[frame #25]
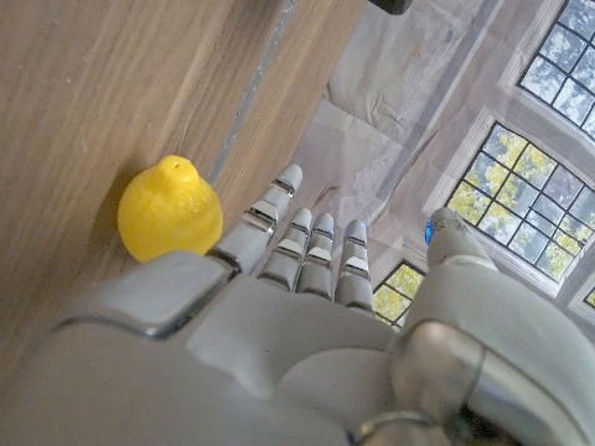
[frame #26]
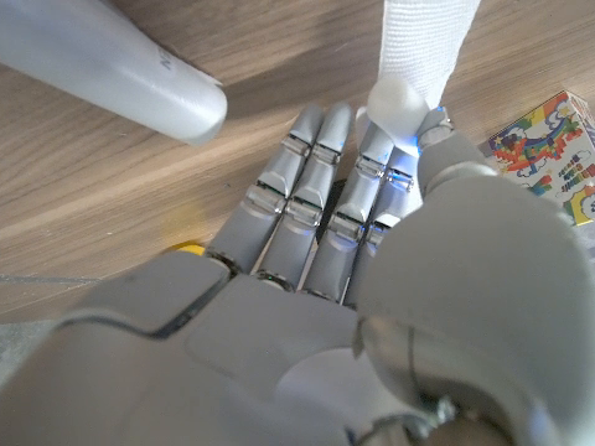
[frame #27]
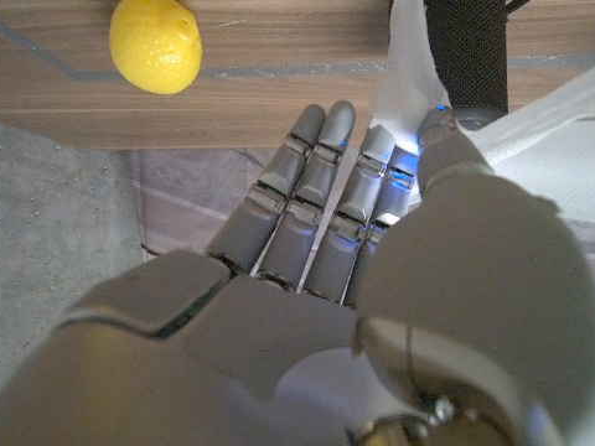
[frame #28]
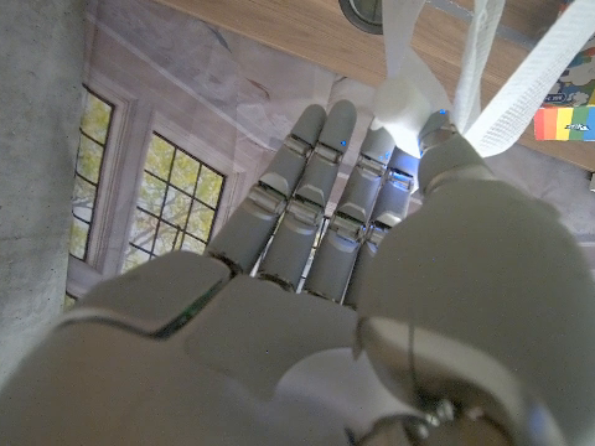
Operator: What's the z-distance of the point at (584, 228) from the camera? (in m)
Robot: about 0.657 meters
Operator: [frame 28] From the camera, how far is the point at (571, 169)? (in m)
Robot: about 0.655 meters
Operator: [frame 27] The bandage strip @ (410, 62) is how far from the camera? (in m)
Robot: about 0.115 meters
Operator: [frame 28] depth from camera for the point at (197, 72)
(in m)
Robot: about 0.594 meters
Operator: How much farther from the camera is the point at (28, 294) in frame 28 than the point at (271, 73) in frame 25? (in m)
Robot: 0.455 meters
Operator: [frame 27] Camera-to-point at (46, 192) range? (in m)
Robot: about 0.536 meters
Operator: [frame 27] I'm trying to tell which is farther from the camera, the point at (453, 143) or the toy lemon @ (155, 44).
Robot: the toy lemon @ (155, 44)
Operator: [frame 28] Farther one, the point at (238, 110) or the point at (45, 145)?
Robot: the point at (45, 145)
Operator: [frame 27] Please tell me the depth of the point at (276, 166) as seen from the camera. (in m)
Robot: about 0.112 meters
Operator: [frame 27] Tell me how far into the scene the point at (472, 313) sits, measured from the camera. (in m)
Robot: about 0.043 meters
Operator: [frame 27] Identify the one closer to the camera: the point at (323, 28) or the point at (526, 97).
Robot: the point at (323, 28)
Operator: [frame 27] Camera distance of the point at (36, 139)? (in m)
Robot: about 0.522 meters
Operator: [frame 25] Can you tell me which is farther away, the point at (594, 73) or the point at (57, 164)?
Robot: the point at (594, 73)
